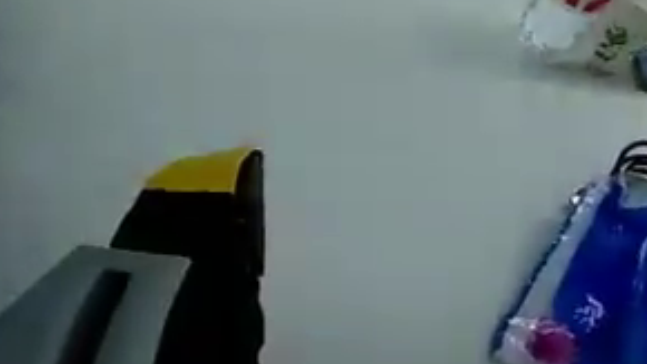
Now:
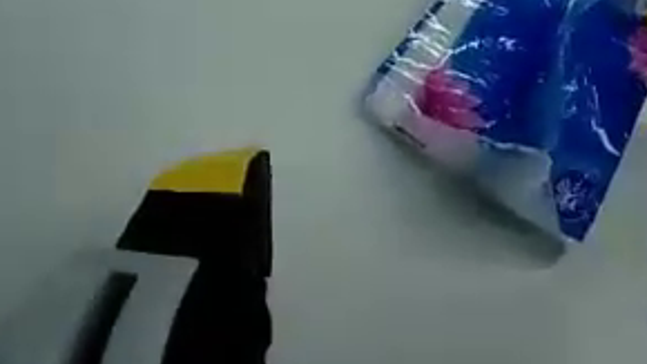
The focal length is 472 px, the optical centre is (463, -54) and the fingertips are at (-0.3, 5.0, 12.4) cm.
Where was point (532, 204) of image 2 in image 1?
out of view
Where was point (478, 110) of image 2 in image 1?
[576, 343]
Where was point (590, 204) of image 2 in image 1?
out of view
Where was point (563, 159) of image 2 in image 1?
out of view
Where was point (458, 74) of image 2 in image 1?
[559, 326]
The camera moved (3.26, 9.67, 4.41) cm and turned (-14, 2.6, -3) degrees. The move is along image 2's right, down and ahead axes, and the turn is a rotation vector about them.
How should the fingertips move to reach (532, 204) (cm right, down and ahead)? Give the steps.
Same point in image 1: out of view, so can't triangulate
Estimated depth: about 14.6 cm
Right of the camera: about 2.4 cm
Down from the camera: about 9.0 cm
Offset = (right, down, depth) - fingertips = (2.4, 9.0, 14.6) - (-0.3, 5.0, 12.4) = (2.7, 4.0, 2.2) cm
If I closed now, would that point be between the fingertips? no
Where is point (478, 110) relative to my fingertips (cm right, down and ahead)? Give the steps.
Same point in image 1: (576, 343)
Lens distortion: too large to triangulate
Estimated depth: about 16.3 cm
Right of the camera: about 0.5 cm
Down from the camera: about 5.9 cm
Offset = (right, down, depth) - fingertips = (0.5, 5.9, 16.3) - (-0.3, 5.0, 12.4) = (0.8, 0.9, 3.9) cm
If I closed now, would that point be between the fingertips? no
